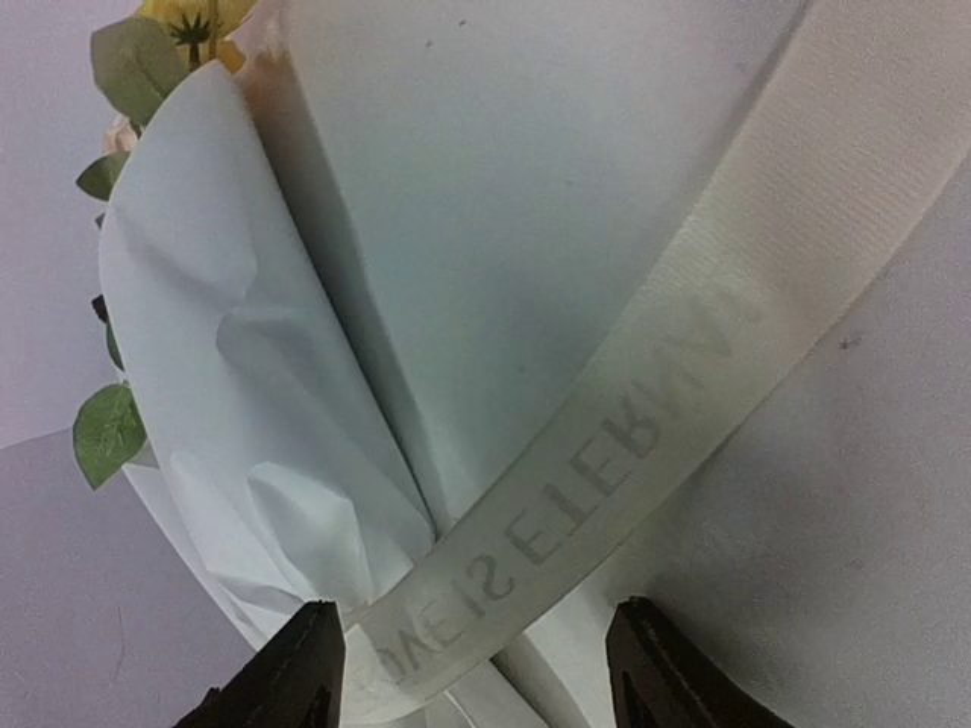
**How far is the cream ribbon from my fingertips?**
roughly 9.9 centimeters

